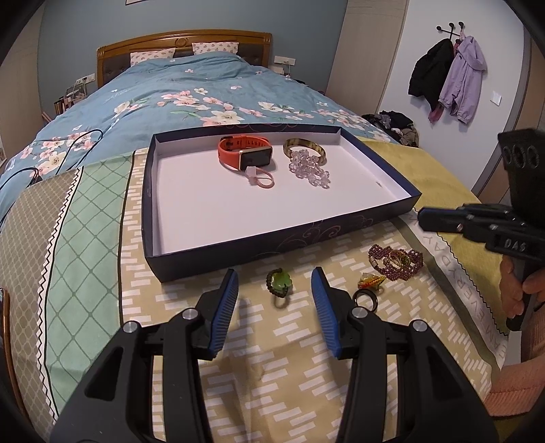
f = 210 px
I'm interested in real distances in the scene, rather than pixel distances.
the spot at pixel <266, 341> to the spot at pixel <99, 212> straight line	20 cm.
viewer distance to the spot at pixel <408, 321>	13 cm.
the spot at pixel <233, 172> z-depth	23 cm.
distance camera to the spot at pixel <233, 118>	52 cm.
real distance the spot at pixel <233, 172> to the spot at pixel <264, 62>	220 cm.
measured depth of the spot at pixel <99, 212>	16 cm.
